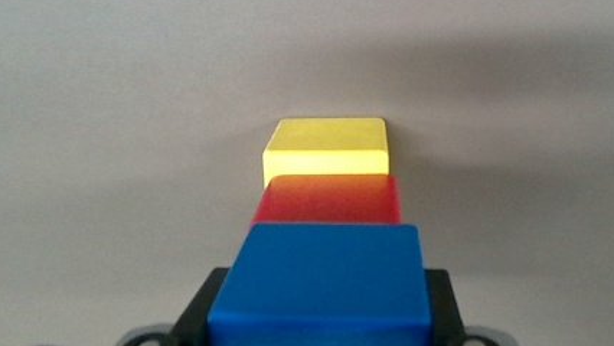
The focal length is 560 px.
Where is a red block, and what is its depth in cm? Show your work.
Location: (294, 196)
Endpoints: (261, 198), (397, 198)
Size in the image = 397 - 261 = 136 px
True size ≈ 4.8 cm
Distance from the camera = focal length · true size / size in the image = 560 · 4.8 / 136 = 19.8 cm
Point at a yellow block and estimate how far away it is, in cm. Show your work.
Location: (329, 144)
Endpoints: (264, 153), (386, 141)
Size in the image = √((386 - 264)² + (153 - 141)²) = 123 px
True size ≈ 4.9 cm
Distance from the camera = focal length · true size / size in the image = 560 · 4.9 / 123 = 22.3 cm
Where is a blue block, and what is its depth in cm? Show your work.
Location: (319, 315)
Endpoints: (211, 332), (430, 332)
Size in the image = 430 - 211 = 219 px
True size ≈ 4.8 cm
Distance from the camera = focal length · true size / size in the image = 560 · 4.8 / 219 = 12.3 cm
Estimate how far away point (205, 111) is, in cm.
26.4
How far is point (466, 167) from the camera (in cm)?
27.2
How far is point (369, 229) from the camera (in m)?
0.162
